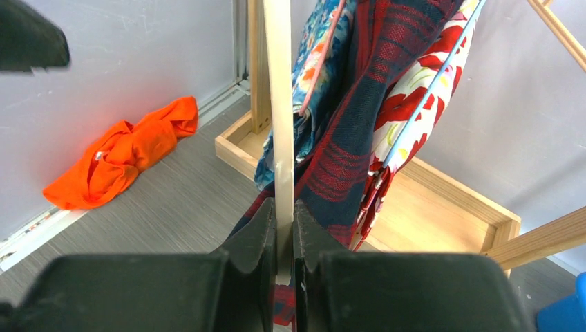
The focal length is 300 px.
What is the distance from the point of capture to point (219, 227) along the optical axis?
1.773 ft

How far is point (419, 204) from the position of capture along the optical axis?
62.0 cm

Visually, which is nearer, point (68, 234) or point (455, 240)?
point (68, 234)

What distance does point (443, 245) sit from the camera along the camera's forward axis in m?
0.571

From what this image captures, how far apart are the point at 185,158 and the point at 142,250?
0.201 meters

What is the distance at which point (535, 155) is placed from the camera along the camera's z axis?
51.7 centimetres

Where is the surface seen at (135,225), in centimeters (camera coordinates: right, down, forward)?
(-27.1, 9.7, 52.2)

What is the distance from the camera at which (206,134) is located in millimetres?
658

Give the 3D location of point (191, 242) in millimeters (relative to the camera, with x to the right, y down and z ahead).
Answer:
(-171, 126, 517)

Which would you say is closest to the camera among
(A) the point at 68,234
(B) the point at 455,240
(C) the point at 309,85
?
(C) the point at 309,85

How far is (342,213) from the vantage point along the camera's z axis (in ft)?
0.714

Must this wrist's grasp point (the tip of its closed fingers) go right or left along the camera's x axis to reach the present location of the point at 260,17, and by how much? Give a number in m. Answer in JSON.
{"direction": "left", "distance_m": 0.040}

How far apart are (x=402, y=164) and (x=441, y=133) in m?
0.426

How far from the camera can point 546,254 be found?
41.4 cm

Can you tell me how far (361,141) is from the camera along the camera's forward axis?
193mm

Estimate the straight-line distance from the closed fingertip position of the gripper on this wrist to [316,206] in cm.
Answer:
6.6

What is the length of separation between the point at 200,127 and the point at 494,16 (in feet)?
1.862

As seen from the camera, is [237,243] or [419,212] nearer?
[237,243]

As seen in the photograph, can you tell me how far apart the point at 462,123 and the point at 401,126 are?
390 millimetres

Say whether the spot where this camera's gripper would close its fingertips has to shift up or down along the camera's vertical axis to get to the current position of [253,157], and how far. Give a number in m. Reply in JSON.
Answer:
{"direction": "up", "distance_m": 0.044}

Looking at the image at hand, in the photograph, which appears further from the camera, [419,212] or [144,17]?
[419,212]

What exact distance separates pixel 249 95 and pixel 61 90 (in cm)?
39.3

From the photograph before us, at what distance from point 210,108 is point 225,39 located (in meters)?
0.163

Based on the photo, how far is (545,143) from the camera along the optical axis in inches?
19.55

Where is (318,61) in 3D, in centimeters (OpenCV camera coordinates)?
(2.7, -10.1, 27.9)

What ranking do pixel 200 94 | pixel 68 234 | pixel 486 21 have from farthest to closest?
pixel 200 94 → pixel 68 234 → pixel 486 21

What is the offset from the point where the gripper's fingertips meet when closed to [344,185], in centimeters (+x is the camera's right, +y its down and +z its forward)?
(4.0, -0.8, 5.3)
